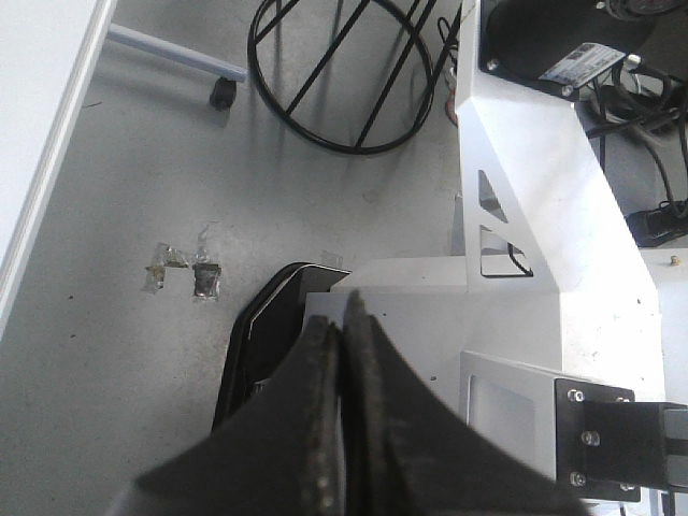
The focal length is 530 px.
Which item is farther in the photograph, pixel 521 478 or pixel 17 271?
pixel 17 271

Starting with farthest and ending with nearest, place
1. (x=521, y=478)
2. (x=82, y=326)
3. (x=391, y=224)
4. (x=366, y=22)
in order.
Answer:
(x=366, y=22) > (x=391, y=224) > (x=82, y=326) > (x=521, y=478)

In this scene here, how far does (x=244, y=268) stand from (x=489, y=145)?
2.398ft

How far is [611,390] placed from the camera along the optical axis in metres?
0.357

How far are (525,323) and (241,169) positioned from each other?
29.63 inches

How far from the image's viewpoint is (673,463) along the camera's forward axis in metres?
0.283

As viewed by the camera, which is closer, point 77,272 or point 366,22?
point 77,272

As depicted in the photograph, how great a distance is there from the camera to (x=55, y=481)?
848 millimetres

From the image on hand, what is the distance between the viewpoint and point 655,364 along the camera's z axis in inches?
20.25

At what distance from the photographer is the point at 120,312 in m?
0.951

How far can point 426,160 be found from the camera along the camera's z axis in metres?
1.327

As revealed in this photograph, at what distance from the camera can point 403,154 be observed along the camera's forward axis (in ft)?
4.282

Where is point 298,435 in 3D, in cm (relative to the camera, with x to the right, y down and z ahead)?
(-0.6, 2.7, 7.2)

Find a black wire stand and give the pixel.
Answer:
[345,75]

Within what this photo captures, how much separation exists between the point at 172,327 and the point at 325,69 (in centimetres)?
69.5

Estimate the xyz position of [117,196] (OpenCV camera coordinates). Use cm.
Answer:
(-42.8, -7.2, 99.9)

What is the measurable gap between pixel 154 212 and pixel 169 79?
292mm

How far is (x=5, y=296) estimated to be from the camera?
0.333 metres
